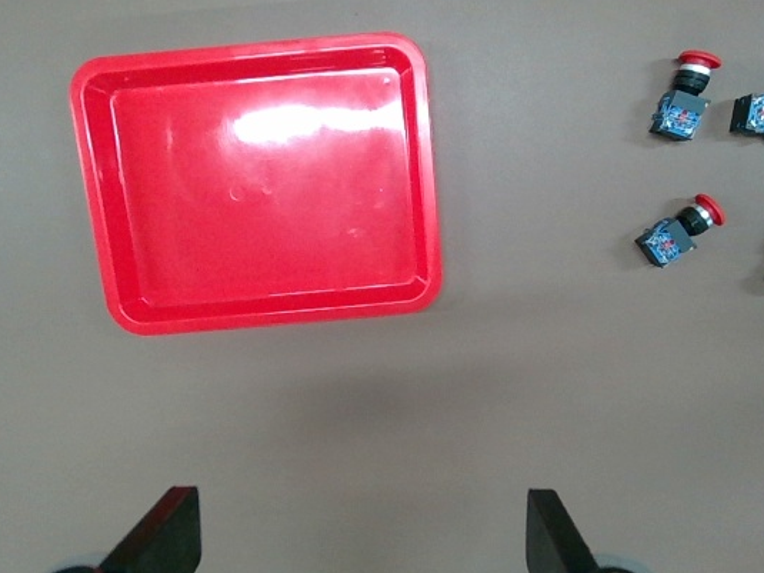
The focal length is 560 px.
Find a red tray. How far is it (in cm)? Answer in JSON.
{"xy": [260, 173], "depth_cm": 54.9}
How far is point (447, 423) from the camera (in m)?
0.600
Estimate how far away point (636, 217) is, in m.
0.565
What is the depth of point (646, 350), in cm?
58.9
